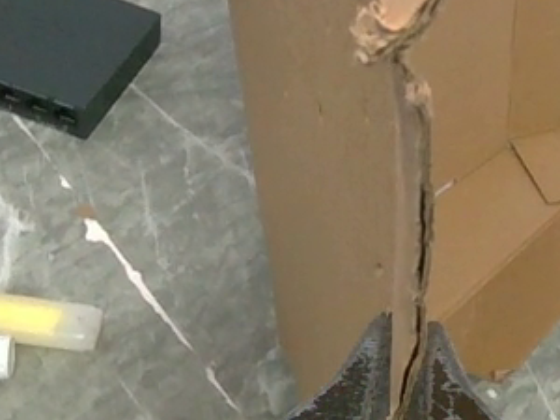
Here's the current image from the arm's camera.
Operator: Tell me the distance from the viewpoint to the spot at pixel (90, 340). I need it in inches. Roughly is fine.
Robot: 16 inches
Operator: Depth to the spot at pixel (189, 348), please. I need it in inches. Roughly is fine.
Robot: 16 inches
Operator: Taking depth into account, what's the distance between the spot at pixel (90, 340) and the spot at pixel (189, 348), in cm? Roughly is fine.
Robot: 5 centimetres
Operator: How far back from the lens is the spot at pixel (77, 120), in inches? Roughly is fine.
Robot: 19 inches
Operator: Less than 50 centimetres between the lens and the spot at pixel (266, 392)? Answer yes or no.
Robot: yes
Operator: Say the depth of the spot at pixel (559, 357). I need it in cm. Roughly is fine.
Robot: 43 centimetres
